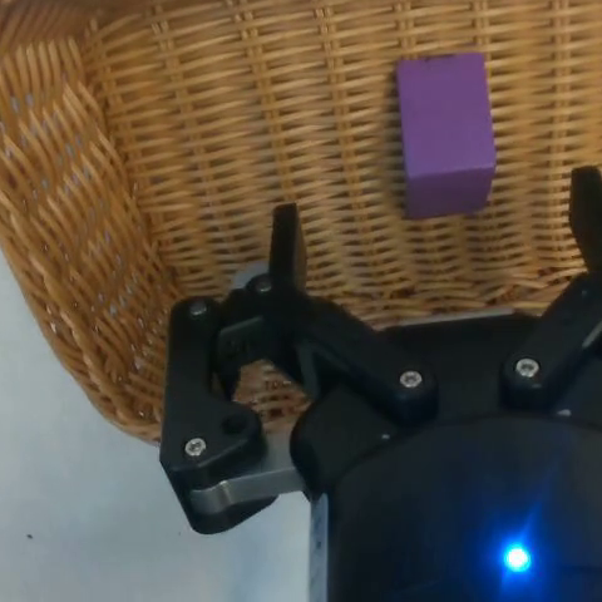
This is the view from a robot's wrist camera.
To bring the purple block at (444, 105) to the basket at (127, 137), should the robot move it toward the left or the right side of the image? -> left
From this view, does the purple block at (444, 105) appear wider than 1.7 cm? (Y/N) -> Y.
